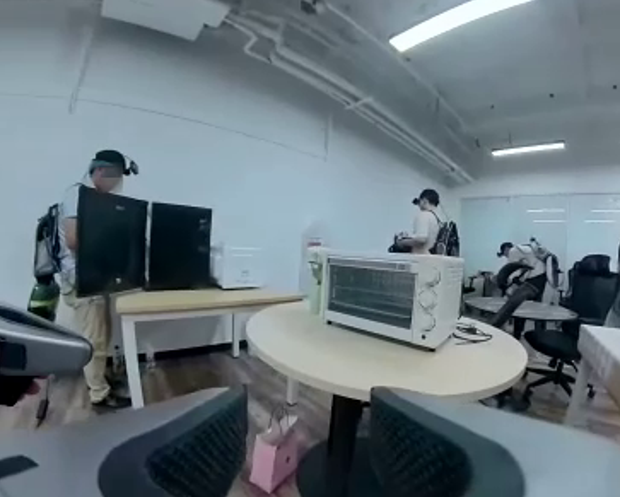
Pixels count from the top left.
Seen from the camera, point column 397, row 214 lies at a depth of 4.50 meters.
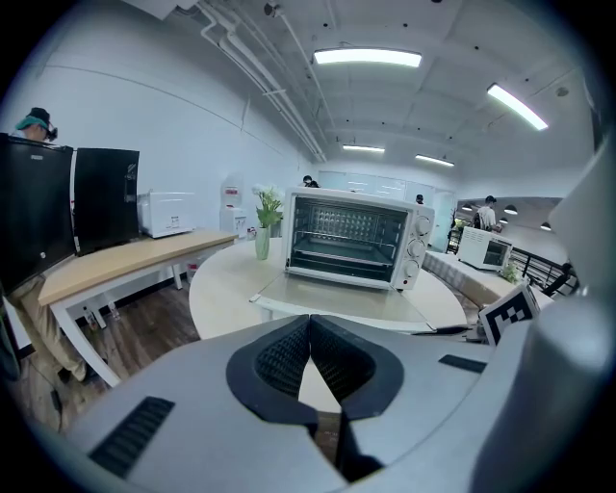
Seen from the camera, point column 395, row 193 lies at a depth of 5.04 meters.
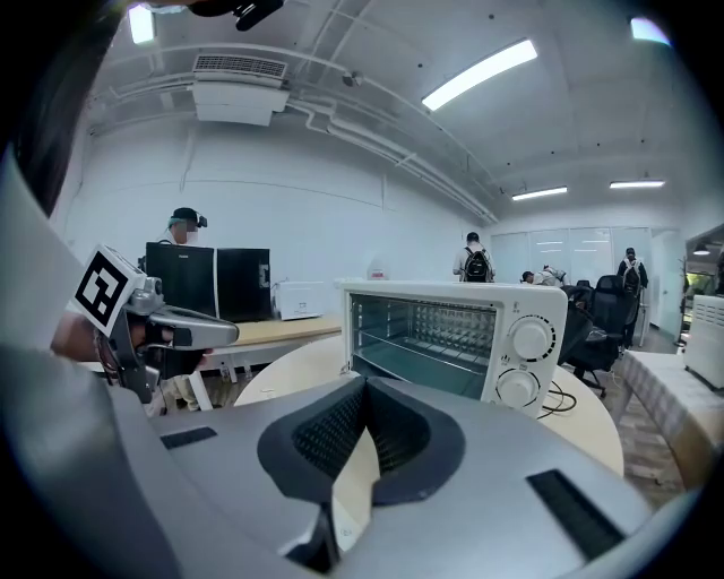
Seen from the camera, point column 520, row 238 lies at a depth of 4.01 meters.
